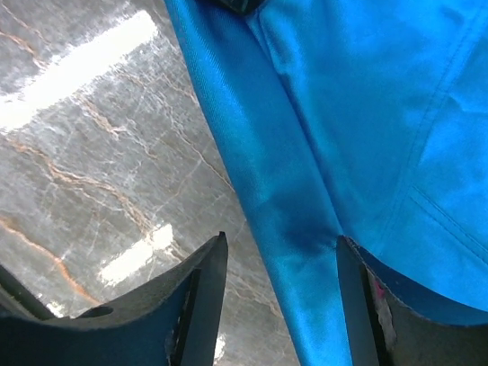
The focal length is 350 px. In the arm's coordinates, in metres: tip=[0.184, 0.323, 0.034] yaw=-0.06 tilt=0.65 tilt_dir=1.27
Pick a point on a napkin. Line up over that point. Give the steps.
Napkin: at (297, 213)
Where the gripper would land: (280, 243)
Gap right in the picture ≈ 0.007 m
Gap up in the picture ≈ 0.012 m
Picture right, in the arm's axes = (cos(yaw), sin(yaw)) = (cos(-0.06), sin(-0.06)) = (0.998, -0.060)
Picture up, in the arm's axes = (-sin(yaw), cos(yaw)) = (0.060, 0.998)
Move = gap right * picture right + gap up * picture up = 0.007 * (0.998, -0.060) + 0.012 * (0.060, 0.998) = (0.008, 0.012) m
New position = tip + move = (0.184, 0.323) + (0.008, 0.012) = (0.192, 0.335) m
Length of the move = sqrt(0.008^2 + 0.012^2) = 0.014 m
Lined up already (within 0.02 m)? 0.014 < 0.02, so yes
